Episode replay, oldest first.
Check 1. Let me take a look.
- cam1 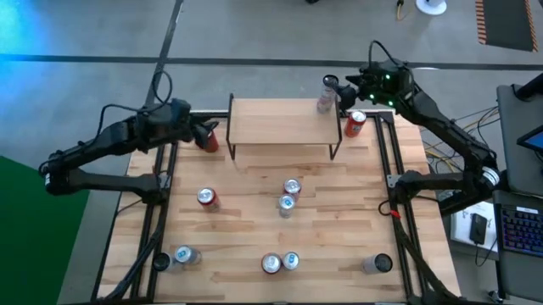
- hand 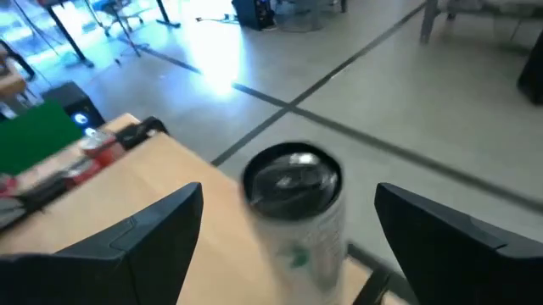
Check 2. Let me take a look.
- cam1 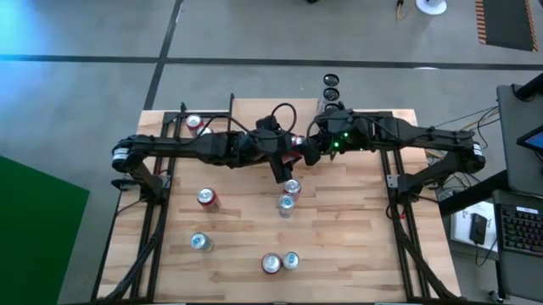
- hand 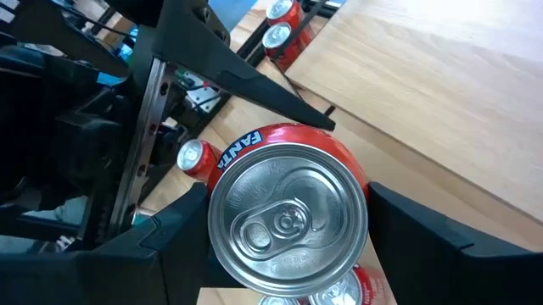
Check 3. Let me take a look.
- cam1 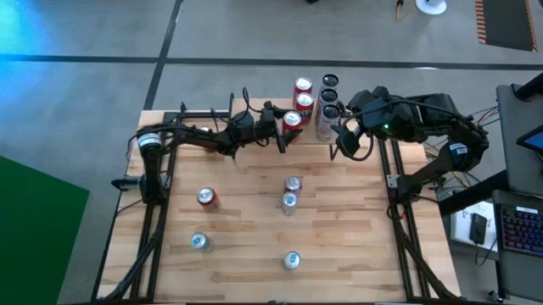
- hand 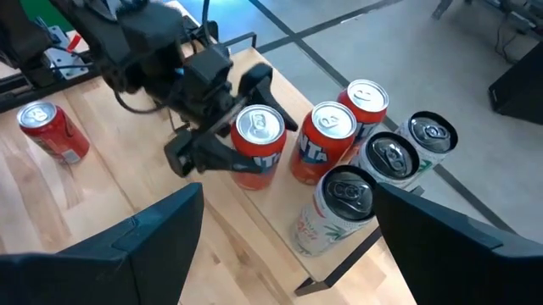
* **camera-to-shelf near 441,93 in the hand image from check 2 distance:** 0.9 ft
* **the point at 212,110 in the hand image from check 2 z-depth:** 2.1 ft
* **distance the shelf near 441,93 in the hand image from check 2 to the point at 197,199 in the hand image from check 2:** 0.9 ft
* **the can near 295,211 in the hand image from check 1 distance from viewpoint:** 0.4 ft
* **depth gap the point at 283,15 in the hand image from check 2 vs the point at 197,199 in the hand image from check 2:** 1.3 ft
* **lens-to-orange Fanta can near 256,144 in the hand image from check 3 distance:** 1.0 ft
